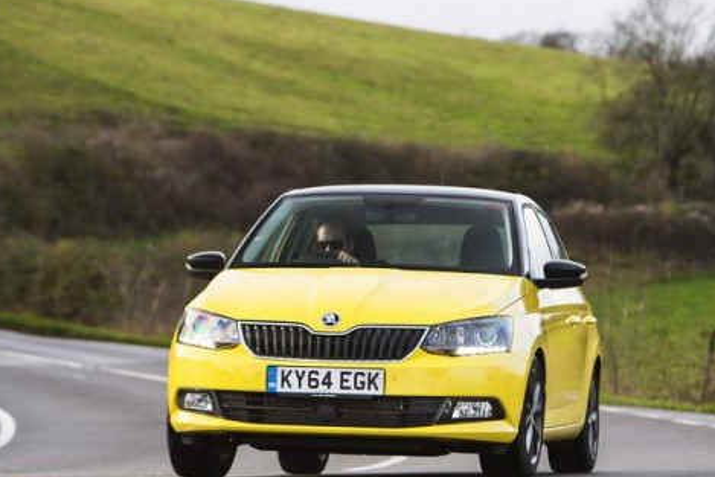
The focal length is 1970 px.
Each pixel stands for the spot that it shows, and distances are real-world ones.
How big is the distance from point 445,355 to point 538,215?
2892 mm

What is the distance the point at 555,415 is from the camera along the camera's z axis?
12.7 m

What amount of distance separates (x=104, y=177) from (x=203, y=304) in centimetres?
6845

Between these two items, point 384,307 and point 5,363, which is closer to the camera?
point 384,307

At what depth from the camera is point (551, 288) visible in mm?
12703

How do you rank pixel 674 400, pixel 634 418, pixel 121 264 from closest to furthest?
pixel 634 418 < pixel 674 400 < pixel 121 264

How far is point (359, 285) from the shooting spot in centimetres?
1154

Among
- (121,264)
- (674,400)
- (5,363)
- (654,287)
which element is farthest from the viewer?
(654,287)

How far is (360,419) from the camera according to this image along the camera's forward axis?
1107cm

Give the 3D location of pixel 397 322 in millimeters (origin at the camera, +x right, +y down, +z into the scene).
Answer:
(224, 474, 11164)

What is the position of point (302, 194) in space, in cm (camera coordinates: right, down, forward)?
(-36, -29, 1293)

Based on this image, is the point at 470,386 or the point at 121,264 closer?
the point at 470,386

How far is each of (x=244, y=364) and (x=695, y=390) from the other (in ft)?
69.8

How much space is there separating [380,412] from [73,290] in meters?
46.8

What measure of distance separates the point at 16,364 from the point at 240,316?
96.0ft

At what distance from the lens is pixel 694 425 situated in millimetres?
22386

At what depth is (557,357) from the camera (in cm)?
1259

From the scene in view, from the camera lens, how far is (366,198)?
12.8 m

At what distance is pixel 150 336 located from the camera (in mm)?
52340

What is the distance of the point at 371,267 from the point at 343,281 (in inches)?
19.2

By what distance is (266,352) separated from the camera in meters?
11.2

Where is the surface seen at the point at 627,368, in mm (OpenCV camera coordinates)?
(4856, 2332, 35452)
